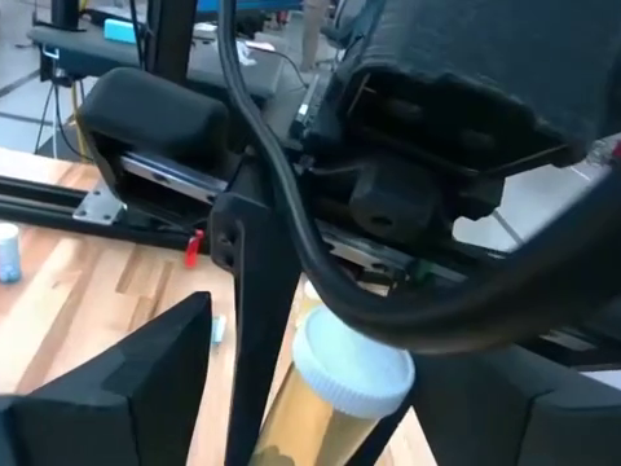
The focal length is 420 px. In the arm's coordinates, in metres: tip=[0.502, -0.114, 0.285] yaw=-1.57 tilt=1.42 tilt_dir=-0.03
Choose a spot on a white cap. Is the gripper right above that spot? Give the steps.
White cap: pixel (356, 370)
Spot straight below the gripper: (302, 310)
Error right in the image ≈ 0.008 m
Error up in the image ≈ -0.025 m
Image right, in the arm's axes = (cos(yaw), sin(yaw)) = (cos(-1.57), sin(-1.57)) = (0.001, -1.000)
Image up, in the arm's axes = (-sin(yaw), cos(yaw)) = (1.000, 0.001)
Move = error right × image right + error up × image up = 0.008 × (0.001, -1.000) + (-0.025) × (1.000, 0.001) = (-0.025, -0.008) m
New position = tip + move = (0.502, -0.114) + (-0.025, -0.008) = (0.477, -0.122) m
Distance to move = √((-0.025)² + (-0.008)²) = 0.026 m
Lined up (within 0.02 m)? 0.026 ≥ 0.02, so no
